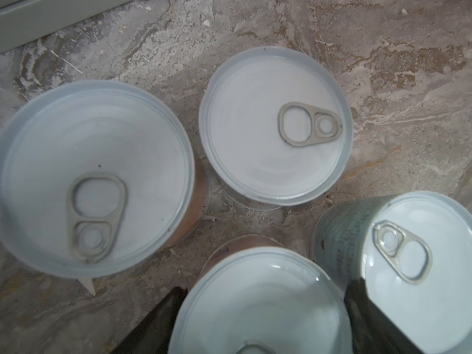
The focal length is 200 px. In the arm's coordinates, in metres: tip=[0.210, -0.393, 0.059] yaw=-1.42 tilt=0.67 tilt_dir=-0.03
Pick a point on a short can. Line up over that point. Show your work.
Short can: pixel (255, 288)
Spot straight below the gripper: (261, 297)
Offset right in the image ≈ -0.005 m
Offset up in the image ≈ 0.008 m
Image right, in the arm's axes = (cos(yaw), sin(yaw)) = (cos(-1.42), sin(-1.42)) = (0.150, -0.989)
Image up, in the arm's axes = (-sin(yaw), cos(yaw)) = (0.989, 0.150)
Move = offset right × image right + offset up × image up = -0.005 × (0.150, -0.989) + 0.008 × (0.989, 0.150) = (0.007, 0.006) m
Goal = tip + move = (0.210, -0.393) + (0.007, 0.006) = (0.217, -0.387) m
Length of the move = √(0.007² + 0.006²) = 0.009 m
Lined up before the move (within 0.02 m)? 0.009 < 0.02, so yes
